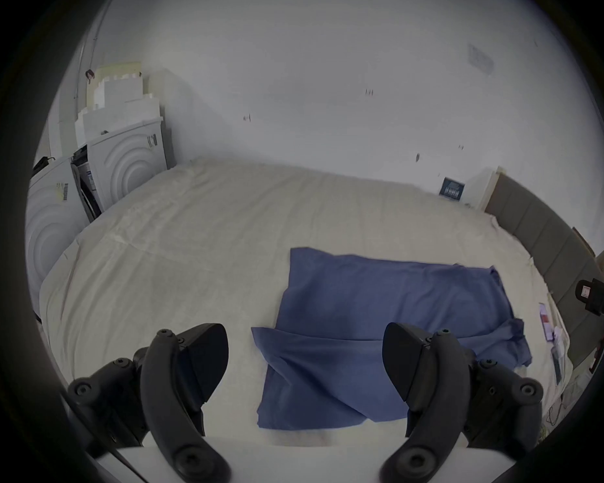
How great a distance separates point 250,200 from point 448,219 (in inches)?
31.09

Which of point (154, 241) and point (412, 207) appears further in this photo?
point (412, 207)

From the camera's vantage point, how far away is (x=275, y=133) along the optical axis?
897 millimetres

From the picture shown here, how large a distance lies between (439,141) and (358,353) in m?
1.11

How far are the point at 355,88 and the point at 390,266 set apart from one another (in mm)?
868

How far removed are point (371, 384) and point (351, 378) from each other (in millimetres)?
33

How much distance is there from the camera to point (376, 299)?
12.59 inches

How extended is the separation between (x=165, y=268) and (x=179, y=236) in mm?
111

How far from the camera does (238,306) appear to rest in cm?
29.1

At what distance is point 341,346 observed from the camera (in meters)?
0.25

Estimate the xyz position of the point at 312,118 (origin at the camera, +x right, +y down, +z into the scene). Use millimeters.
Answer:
(53, -637, 818)

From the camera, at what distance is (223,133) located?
92.5 centimetres

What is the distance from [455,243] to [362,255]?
1.271ft

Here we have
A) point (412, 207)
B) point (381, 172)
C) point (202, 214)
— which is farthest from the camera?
point (381, 172)

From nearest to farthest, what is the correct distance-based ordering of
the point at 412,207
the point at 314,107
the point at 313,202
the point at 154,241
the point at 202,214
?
1. the point at 154,241
2. the point at 202,214
3. the point at 313,202
4. the point at 412,207
5. the point at 314,107

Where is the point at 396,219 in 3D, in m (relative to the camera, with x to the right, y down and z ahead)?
(0.318, -0.074, 0.565)

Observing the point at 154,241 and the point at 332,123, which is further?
the point at 332,123

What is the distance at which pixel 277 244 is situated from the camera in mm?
419

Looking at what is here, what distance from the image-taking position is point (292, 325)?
0.27 meters

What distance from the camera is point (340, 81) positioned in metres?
0.67

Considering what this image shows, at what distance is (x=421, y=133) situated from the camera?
2.427 feet

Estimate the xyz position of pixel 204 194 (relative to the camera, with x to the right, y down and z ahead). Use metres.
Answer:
(-0.357, -0.170, 0.598)

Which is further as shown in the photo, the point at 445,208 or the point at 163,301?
the point at 445,208
